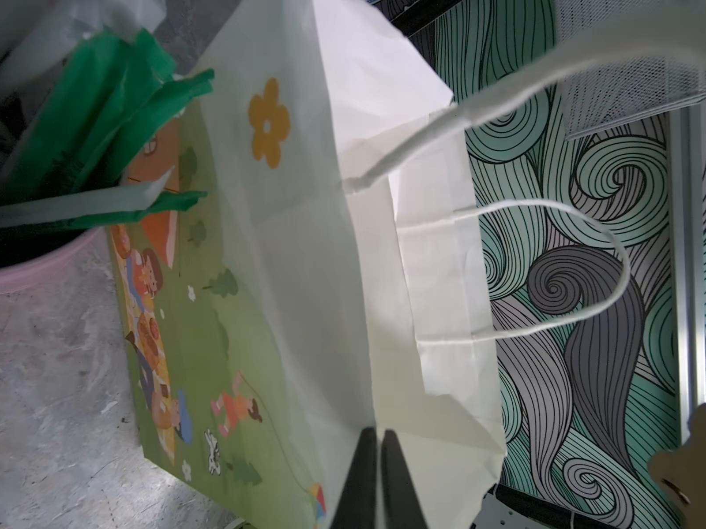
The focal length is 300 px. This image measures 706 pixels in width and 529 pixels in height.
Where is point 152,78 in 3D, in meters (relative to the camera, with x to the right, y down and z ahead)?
(-0.065, -0.057, 0.104)

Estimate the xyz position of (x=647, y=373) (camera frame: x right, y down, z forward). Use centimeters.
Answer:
(51.8, 17.9, 47.8)

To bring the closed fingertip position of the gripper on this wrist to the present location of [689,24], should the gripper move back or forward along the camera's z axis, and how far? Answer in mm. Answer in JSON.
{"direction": "back", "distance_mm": 24}

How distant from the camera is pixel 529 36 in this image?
1.622ft

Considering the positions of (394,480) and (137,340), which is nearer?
(394,480)

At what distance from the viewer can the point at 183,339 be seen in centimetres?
19.1

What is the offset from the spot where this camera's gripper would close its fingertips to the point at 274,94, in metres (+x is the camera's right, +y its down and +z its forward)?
(-0.032, -0.106, 0.010)

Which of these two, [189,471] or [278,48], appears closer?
[278,48]

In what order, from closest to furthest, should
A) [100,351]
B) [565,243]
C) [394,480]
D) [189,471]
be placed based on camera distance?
1. [394,480]
2. [189,471]
3. [100,351]
4. [565,243]

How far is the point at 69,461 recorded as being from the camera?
239 mm

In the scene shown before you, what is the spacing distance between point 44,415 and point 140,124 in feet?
0.799

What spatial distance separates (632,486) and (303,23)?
2.791 ft

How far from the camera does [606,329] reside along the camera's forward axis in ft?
1.654

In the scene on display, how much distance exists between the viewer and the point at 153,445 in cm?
25.3

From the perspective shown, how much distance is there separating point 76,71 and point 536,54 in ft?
2.045

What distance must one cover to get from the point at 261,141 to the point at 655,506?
86.6 centimetres

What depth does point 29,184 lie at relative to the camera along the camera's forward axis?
145mm

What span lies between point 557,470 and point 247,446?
2.503 ft

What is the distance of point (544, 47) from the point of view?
48.3 centimetres

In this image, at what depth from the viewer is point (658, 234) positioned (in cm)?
43.7

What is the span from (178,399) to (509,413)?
70.5cm

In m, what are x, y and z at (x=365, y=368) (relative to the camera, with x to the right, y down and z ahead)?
(0.004, 0.032, 0.095)

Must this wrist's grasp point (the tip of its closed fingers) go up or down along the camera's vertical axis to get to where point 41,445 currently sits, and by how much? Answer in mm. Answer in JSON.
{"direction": "down", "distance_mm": 71}

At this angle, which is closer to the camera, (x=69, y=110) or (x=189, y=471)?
(x=69, y=110)

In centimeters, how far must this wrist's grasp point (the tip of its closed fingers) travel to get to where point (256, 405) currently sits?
7.7

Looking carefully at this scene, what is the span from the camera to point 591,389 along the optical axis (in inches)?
21.18

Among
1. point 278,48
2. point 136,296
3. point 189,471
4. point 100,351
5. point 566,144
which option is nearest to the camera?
point 278,48
